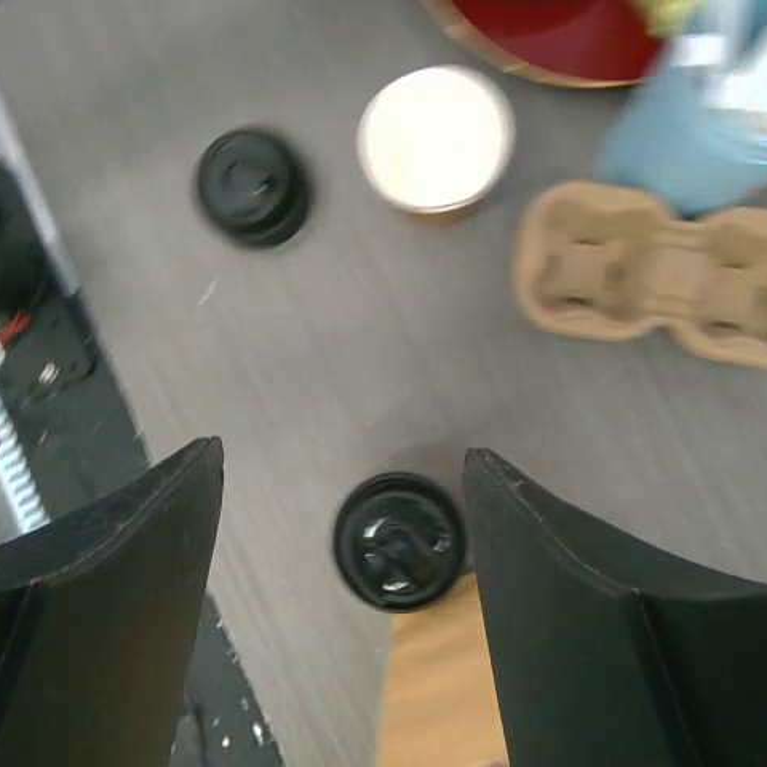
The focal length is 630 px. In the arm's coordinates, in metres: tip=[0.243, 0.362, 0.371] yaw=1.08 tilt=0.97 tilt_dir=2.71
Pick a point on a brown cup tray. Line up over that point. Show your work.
Brown cup tray: at (745, 283)
Going straight down, the gripper lands at: (387, 446)
Offset right in the picture ≈ 0.264 m
Offset up in the picture ≈ 0.122 m
Picture right, in the arm's axes = (cos(yaw), sin(yaw)) = (cos(1.08), sin(1.08)) = (0.471, 0.882)
Picture up, in the arm's axes = (-sin(yaw), cos(yaw)) = (-0.882, 0.471)
Move = offset right * picture right + offset up * picture up = 0.264 * (0.471, 0.882) + 0.122 * (-0.882, 0.471) = (0.017, 0.290) m
Goal = tip + move = (0.243, 0.362) + (0.017, 0.290) = (0.260, 0.652) m
Length of the move = sqrt(0.017^2 + 0.290^2) = 0.290 m
Lined up to begin with (within 0.02 m)? 0.290 >= 0.02, so no
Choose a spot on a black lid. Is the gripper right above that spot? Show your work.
Black lid: at (251, 179)
Going straight down, the gripper lands at: (387, 446)
Offset right in the picture ≈ -0.101 m
Offset up in the picture ≈ 0.199 m
Picture right, in the arm's axes = (cos(yaw), sin(yaw)) = (cos(1.08), sin(1.08)) = (0.471, 0.882)
Picture up, in the arm's axes = (-sin(yaw), cos(yaw)) = (-0.882, 0.471)
Move = offset right * picture right + offset up * picture up = -0.101 * (0.471, 0.882) + 0.199 * (-0.882, 0.471) = (-0.223, 0.005) m
Goal = tip + move = (0.243, 0.362) + (-0.223, 0.005) = (0.020, 0.367) m
Length of the move = sqrt((-0.223)^2 + 0.005^2) = 0.223 m
Lined up (within 0.02 m)? 0.223 >= 0.02, so no
